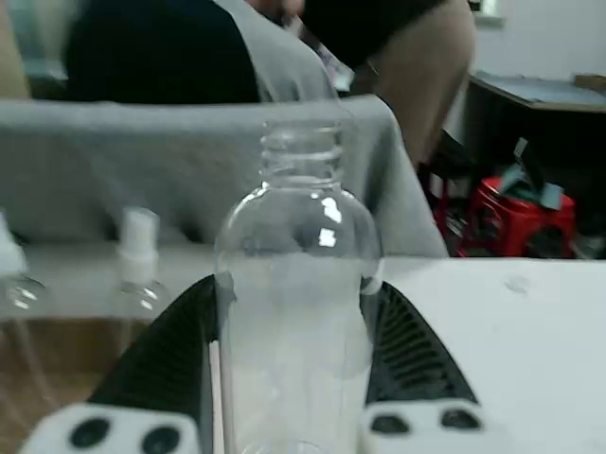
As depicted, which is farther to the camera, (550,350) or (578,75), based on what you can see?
(578,75)

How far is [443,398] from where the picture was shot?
0.266 ft

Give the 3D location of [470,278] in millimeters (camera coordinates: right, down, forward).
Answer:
(197, 64, 529)

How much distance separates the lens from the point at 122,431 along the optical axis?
2.77 inches

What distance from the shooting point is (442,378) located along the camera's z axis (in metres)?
0.087

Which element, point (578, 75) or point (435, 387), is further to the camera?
point (578, 75)

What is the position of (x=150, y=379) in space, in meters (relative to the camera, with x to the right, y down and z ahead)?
(-0.032, 0.030, 0.085)

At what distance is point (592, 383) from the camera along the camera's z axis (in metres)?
0.392

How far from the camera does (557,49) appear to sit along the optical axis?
2.072m

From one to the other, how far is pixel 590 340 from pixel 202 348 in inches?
18.94

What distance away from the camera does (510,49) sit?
2098 mm

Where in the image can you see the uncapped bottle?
[298, 237]

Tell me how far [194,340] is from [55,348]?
0.930ft

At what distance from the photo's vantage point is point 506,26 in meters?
2.061

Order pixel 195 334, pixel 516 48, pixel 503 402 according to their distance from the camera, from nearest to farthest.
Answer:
pixel 195 334 → pixel 503 402 → pixel 516 48

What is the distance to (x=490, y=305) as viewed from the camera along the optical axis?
1.595ft

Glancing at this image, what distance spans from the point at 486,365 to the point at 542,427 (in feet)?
0.232

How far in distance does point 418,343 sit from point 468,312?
1.335 feet
